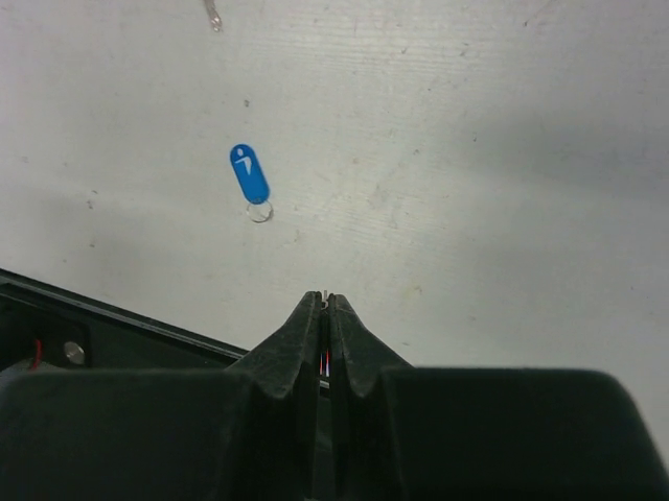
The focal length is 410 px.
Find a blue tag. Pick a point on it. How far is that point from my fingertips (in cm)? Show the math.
Where the fingertips would meet: at (324, 300), depth: about 14.9 cm
Blue tag: at (245, 162), depth: about 32.1 cm
Forward = object depth - fingertip depth = 32.1 - 14.9 = 17.2 cm
Right of the fingertips: about -6.5 cm
Down from the fingertips: about -8.6 cm
Distance = sqrt(forward^2 + right^2 + down^2) = sqrt(17.2^2 + (-6.5)^2 + (-8.6)^2) = 20.3 cm
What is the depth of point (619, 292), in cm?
26.6
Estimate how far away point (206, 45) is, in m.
0.30
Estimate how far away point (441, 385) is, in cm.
3.3
